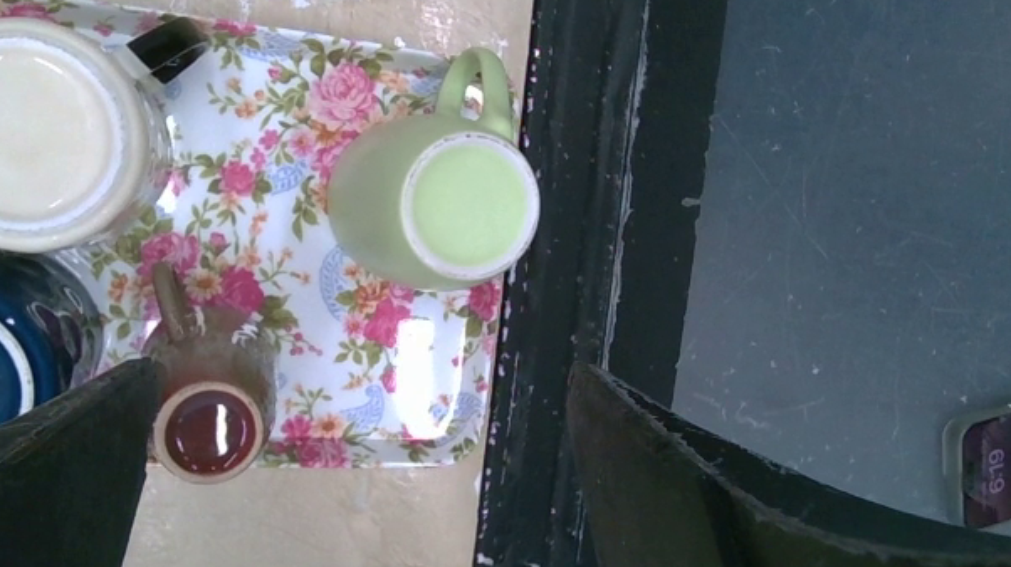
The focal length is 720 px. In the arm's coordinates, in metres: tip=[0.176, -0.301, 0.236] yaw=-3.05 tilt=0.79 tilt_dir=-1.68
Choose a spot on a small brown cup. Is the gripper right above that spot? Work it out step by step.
Small brown cup: at (209, 349)
Spot straight below the gripper: (291, 276)
Offset right in the image ≈ -0.038 m
Offset up in the image ≈ -0.024 m
Image right, in the arm's axes = (cos(yaw), sin(yaw)) = (cos(-3.05), sin(-3.05)) = (-0.996, -0.091)
Image up, in the arm's axes = (-sin(yaw), cos(yaw)) = (0.091, -0.996)
Move = offset right × image right + offset up × image up = -0.038 × (-0.996, -0.091) + (-0.024) × (0.091, -0.996) = (0.036, 0.027) m
New position = tip + move = (0.176, -0.301) + (0.036, 0.027) = (0.212, -0.274) m
Length of the move = √(0.036² + 0.027²) = 0.045 m
Lined up (within 0.02 m)? 0.045 ≥ 0.02, so no
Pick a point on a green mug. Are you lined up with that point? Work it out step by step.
Green mug: at (432, 198)
Spot straight below the gripper: (291, 276)
Offset right in the image ≈ 0.046 m
Offset up in the image ≈ 0.039 m
Image right, in the arm's axes = (cos(yaw), sin(yaw)) = (cos(-3.05), sin(-3.05)) = (-0.996, -0.091)
Image up, in the arm's axes = (-sin(yaw), cos(yaw)) = (0.091, -0.996)
Move = offset right × image right + offset up × image up = 0.046 × (-0.996, -0.091) + 0.039 × (0.091, -0.996) = (-0.042, -0.043) m
New position = tip + move = (0.176, -0.301) + (-0.042, -0.043) = (0.134, -0.344) m
Length of the move = √((-0.042)² + (-0.043)²) = 0.060 m
Lined up (within 0.02 m)? 0.060 ≥ 0.02, so no
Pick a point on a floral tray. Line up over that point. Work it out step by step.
Floral tray: at (382, 344)
Spot straight below the gripper: (291, 276)
Offset right in the image ≈ 0.047 m
Offset up in the image ≈ -0.036 m
Image right, in the arm's axes = (cos(yaw), sin(yaw)) = (cos(-3.05), sin(-3.05)) = (-0.996, -0.091)
Image up, in the arm's axes = (-sin(yaw), cos(yaw)) = (0.091, -0.996)
Move = offset right × image right + offset up × image up = 0.047 × (-0.996, -0.091) + (-0.036) × (0.091, -0.996) = (-0.050, 0.032) m
New position = tip + move = (0.176, -0.301) + (-0.050, 0.032) = (0.126, -0.269) m
Length of the move = √((-0.050)² + 0.032²) = 0.059 m
Lined up before moving (within 0.02 m)? 0.059 ≥ 0.02, so no
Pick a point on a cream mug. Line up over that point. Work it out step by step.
Cream mug: at (31, 126)
Spot straight below the gripper: (291, 276)
Offset right in the image ≈ -0.097 m
Offset up in the image ≈ 0.063 m
Image right, in the arm's axes = (cos(yaw), sin(yaw)) = (cos(-3.05), sin(-3.05)) = (-0.996, -0.091)
Image up, in the arm's axes = (-sin(yaw), cos(yaw)) = (0.091, -0.996)
Move = offset right × image right + offset up × image up = -0.097 × (-0.996, -0.091) + 0.063 × (0.091, -0.996) = (0.102, -0.054) m
New position = tip + move = (0.176, -0.301) + (0.102, -0.054) = (0.278, -0.355) m
Length of the move = √(0.102² + (-0.054)²) = 0.115 m
Lined up before moving (within 0.02 m)? 0.115 ≥ 0.02, so no
